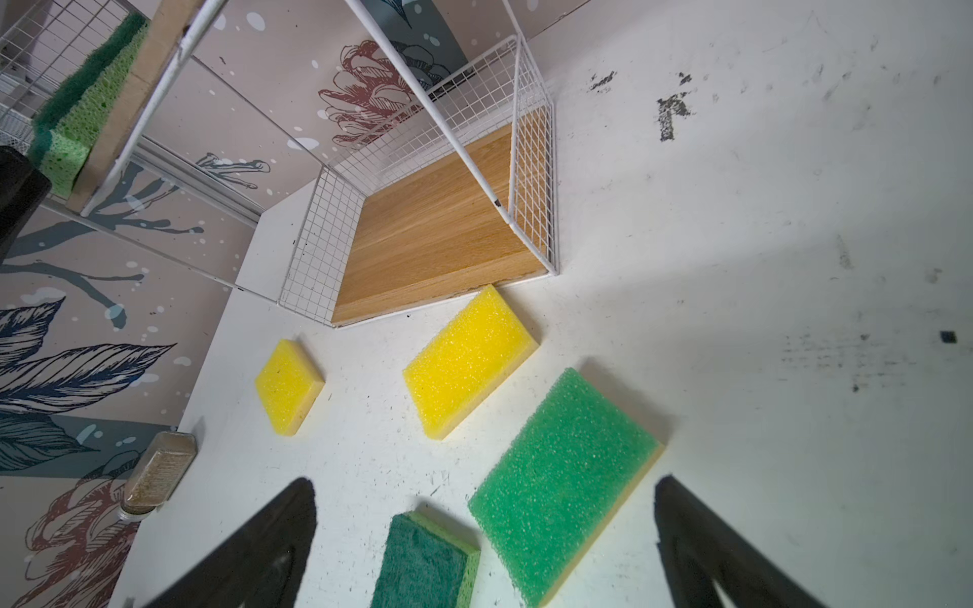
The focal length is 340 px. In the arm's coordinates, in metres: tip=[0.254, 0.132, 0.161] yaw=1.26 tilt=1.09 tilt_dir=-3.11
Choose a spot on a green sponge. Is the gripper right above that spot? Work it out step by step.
Green sponge: at (565, 474)
Going straight down, the gripper lands at: (608, 501)
Offset right in the picture ≈ -0.023 m
Offset up in the picture ≈ 0.014 m
Picture right, in the arm's axes = (cos(yaw), sin(yaw)) = (cos(1.26), sin(1.26)) = (0.306, 0.952)
Picture up, in the arm's axes = (-sin(yaw), cos(yaw)) = (-0.952, 0.306)
Move = offset right * picture right + offset up * picture up = -0.023 * (0.306, 0.952) + 0.014 * (-0.952, 0.306) = (-0.020, -0.018) m
Goal = tip + move = (0.254, 0.132) + (-0.020, -0.018) = (0.234, 0.114) m
Length of the move = sqrt((-0.020)^2 + (-0.018)^2) = 0.027 m
Lined up (within 0.02 m)? 0.027 >= 0.02, so no
